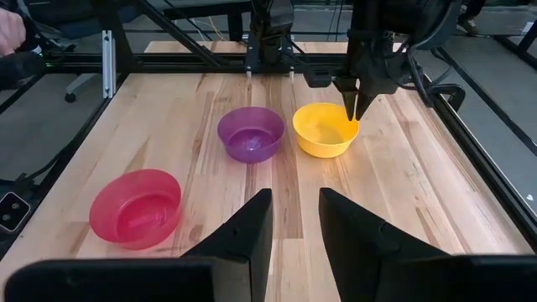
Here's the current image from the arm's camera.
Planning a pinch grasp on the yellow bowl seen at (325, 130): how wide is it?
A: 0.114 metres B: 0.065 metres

A

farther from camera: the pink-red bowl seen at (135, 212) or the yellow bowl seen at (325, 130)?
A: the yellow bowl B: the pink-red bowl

A

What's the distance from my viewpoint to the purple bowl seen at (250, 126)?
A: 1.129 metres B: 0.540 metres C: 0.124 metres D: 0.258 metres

B

